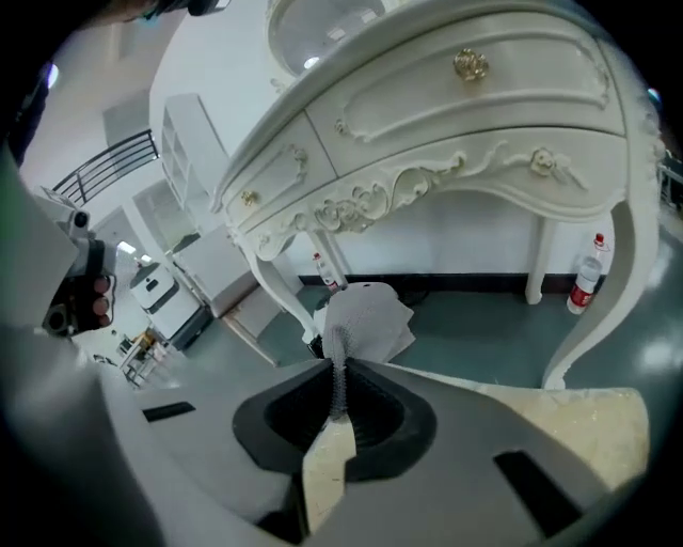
**Question:** Point <222, 269> vs point <321, 310>: is the first one farther from the camera? Reply YES or NO.
**Answer:** YES

**Question:** Next: point <429, 310> or point <257, 208>, which is closer to the camera?
**Answer:** point <257, 208>

**Question:** For this image, determine the depth of point <454, 223>.
**Answer:** 0.518 m

**Question:** Guess how far point <379, 217> is from the lens.
**Answer:** 0.216 m

**Question:** How much distance separates the camera from point <221, 240>?
**Answer:** 0.809 m

**Question:** what's the real distance point <222, 269> to point <429, 310>
**Answer:** 1.129 m

